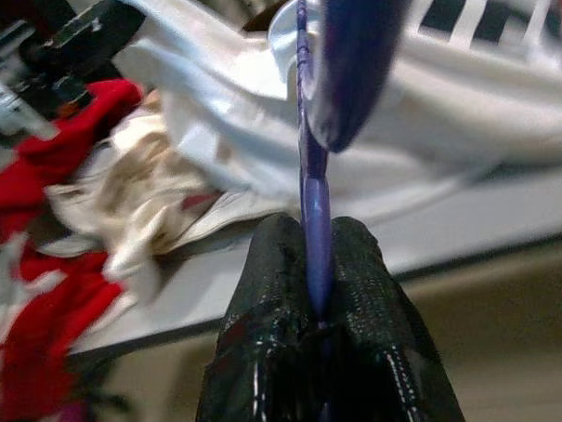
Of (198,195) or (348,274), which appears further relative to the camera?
(198,195)

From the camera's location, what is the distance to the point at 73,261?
0.377m

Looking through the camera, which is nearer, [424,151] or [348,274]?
[348,274]

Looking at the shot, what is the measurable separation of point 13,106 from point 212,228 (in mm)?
153

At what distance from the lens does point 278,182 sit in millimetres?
269

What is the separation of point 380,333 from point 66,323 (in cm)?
36.0

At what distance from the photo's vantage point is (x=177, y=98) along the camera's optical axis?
29.3cm

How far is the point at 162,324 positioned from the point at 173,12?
0.754 ft

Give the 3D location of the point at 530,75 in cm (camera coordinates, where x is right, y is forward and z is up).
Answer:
(15.7, 22.9, 8.5)

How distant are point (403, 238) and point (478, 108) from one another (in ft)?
0.290

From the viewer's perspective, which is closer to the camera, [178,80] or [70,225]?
[178,80]

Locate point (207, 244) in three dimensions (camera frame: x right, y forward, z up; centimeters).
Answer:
(-6.6, 33.4, -3.0)

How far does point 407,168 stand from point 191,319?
0.184m

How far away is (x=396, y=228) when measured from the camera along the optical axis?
0.749 feet

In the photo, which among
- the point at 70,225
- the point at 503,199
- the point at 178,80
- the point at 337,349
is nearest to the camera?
the point at 337,349

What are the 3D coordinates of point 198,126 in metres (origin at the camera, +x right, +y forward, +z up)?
(-0.066, 0.298, 0.067)

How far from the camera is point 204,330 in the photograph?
0.269m

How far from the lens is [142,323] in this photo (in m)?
0.304

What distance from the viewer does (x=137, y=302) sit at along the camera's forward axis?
32.6 cm

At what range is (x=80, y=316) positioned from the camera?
1.119 ft

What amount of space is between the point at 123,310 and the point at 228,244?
4.44 inches

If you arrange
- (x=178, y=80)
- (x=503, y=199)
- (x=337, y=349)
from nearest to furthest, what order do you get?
1. (x=337, y=349)
2. (x=503, y=199)
3. (x=178, y=80)

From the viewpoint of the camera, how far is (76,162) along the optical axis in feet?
1.428
